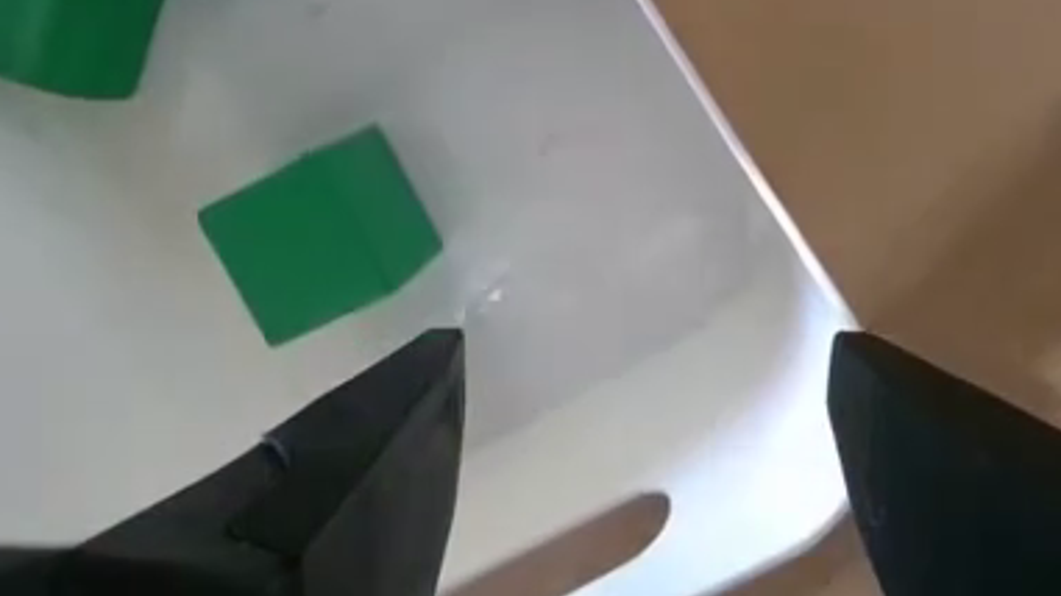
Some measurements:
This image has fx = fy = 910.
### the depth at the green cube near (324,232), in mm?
Along the camera's viewing axis, the green cube near (324,232) is 184 millimetres out.

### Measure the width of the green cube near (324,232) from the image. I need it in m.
For the green cube near (324,232), the width is 0.042 metres.

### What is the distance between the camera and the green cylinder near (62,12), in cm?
Looking through the camera, the green cylinder near (62,12) is about 18.0 centimetres away.

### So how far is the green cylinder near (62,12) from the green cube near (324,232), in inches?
Taking depth into account, the green cylinder near (62,12) and the green cube near (324,232) are 2.7 inches apart.

